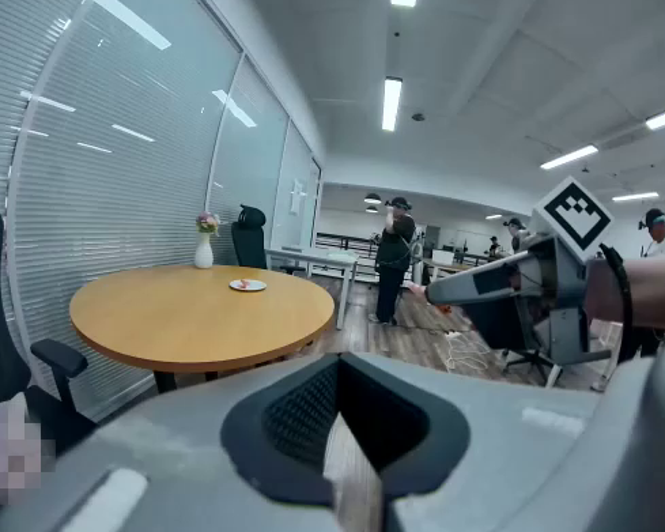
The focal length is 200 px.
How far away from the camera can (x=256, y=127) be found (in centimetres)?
157.7

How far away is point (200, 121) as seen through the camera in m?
0.991

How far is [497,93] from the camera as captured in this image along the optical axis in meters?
2.100

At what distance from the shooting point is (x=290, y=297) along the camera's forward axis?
81.1 cm

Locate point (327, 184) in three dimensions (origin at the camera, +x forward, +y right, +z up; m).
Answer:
(4.258, -0.117, 1.786)

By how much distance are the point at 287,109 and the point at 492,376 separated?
3470 mm

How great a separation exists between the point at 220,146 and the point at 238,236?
0.687 m

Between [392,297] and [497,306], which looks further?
[392,297]

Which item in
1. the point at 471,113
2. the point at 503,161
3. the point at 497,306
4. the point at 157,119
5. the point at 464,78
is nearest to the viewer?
the point at 497,306

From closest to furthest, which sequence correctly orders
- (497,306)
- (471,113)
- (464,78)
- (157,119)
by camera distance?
1. (497,306)
2. (157,119)
3. (464,78)
4. (471,113)

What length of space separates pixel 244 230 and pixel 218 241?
22.4cm

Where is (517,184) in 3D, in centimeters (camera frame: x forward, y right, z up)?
(325.5, 391.9, 162.2)

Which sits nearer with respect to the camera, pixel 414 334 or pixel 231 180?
pixel 231 180

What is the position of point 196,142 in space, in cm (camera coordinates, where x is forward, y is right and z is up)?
(102.0, -87.2, 77.3)

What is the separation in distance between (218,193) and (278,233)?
47.33 inches

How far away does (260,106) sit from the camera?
153.2 cm

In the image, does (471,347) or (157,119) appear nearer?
(157,119)

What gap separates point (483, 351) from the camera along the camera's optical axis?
1892 mm

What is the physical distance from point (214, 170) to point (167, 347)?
4.363ft

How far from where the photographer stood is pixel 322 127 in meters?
3.410

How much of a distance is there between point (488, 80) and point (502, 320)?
13.014 feet

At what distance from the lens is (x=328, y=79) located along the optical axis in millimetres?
2499

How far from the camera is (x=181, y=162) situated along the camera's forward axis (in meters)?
0.965
